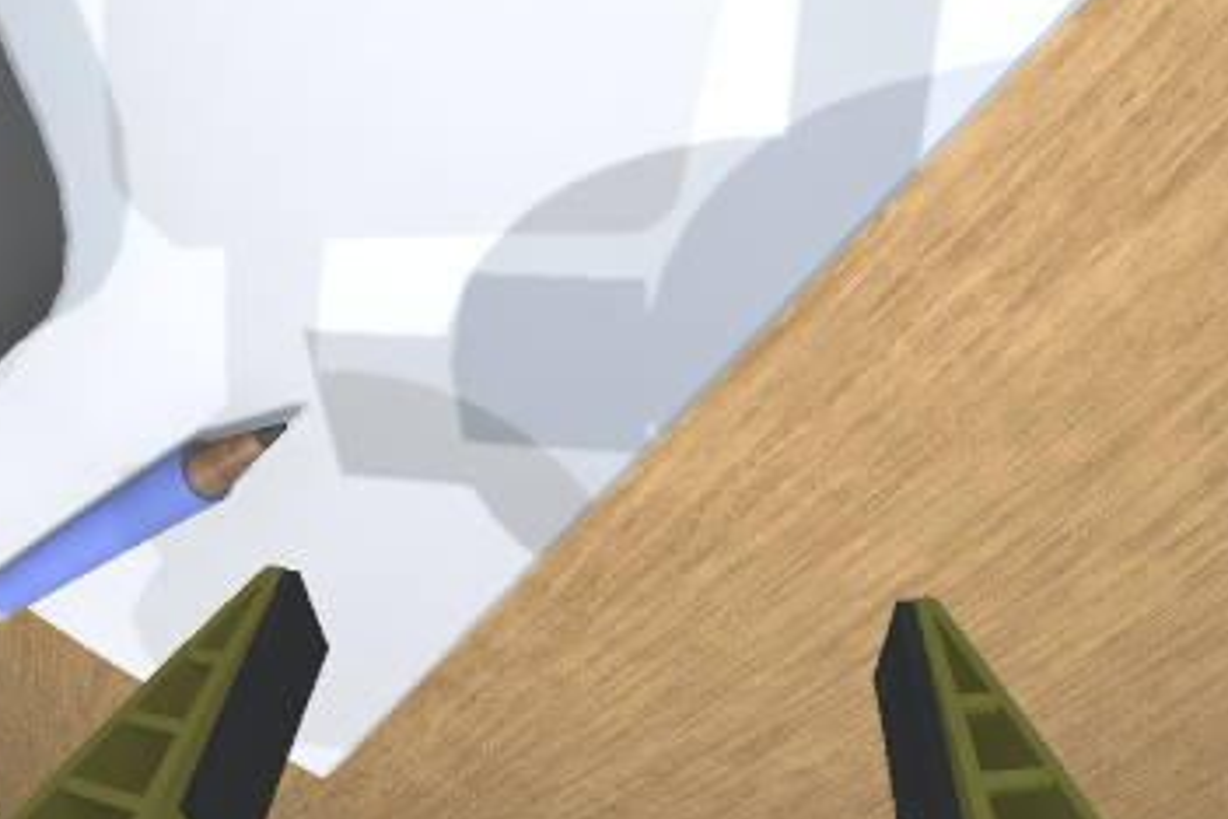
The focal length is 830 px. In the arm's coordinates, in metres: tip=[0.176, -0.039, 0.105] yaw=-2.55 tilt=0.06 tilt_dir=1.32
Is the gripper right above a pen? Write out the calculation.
Pen: at (124, 519)
Going straight down, the gripper lands at: (627, 427)
Gap right in the image ≈ -0.089 m
Gap up in the image ≈ -0.019 m
Image right, in the arm's axes = (cos(yaw), sin(yaw)) = (cos(-2.55), sin(-2.55)) = (-0.830, -0.558)
Image up, in the arm's axes = (-sin(yaw), cos(yaw)) = (0.558, -0.830)
Move = gap right × image right + gap up × image up = -0.089 × (-0.830, -0.558) + (-0.019) × (0.558, -0.830) = (0.063, 0.065) m
Target = tip + move = (0.176, -0.039) + (0.063, 0.065) = (0.239, 0.026) m
Length of the move = √(0.063² + 0.065²) = 0.091 m
Lined up (within 0.02 m)? 0.091 ≥ 0.02, so no
